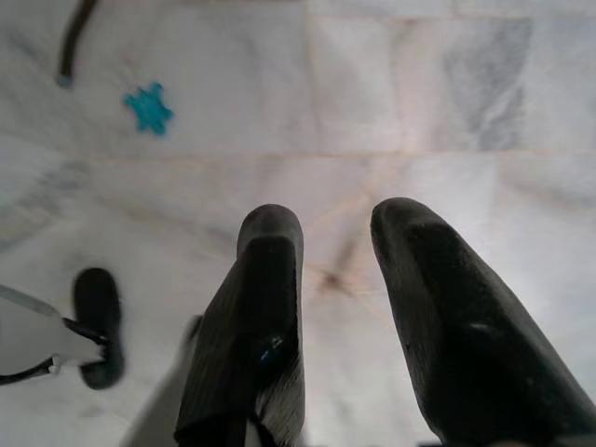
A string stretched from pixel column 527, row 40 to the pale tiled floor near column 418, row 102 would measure 228 millimetres.
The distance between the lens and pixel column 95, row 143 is 643 millimetres.
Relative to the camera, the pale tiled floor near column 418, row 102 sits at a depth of 646 millimetres.
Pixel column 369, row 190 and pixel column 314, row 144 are 121 millimetres apart.
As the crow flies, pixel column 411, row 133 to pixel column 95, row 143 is 544 millimetres.
